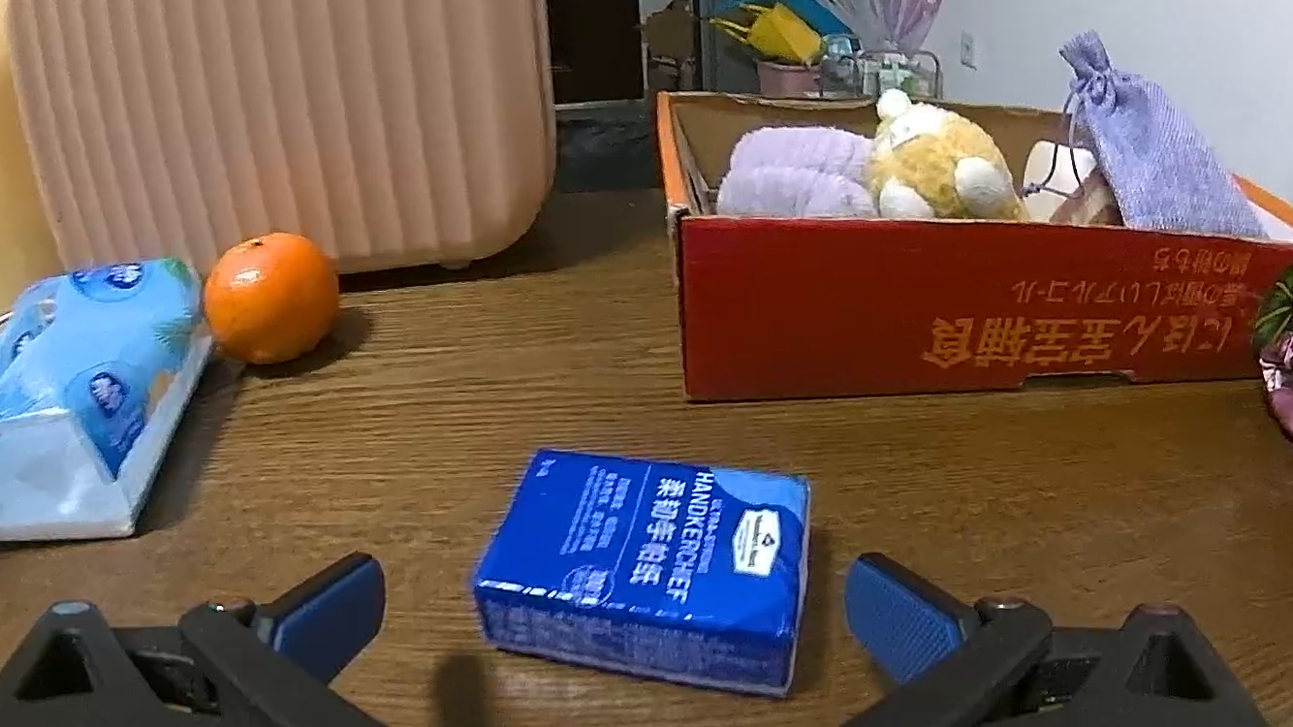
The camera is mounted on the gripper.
Dragging the mouse pointer from the lilac drawstring pouch seen at (1146, 142) to the blue handkerchief tissue pack seen at (645, 570) in this image, which way would it move, right or left?
Answer:
Left.
To centre the red cardboard box seen at (960, 307) in the photo, should the red cardboard box seen at (960, 307) be slid right or left, as seen from the camera?
Answer:
Left.
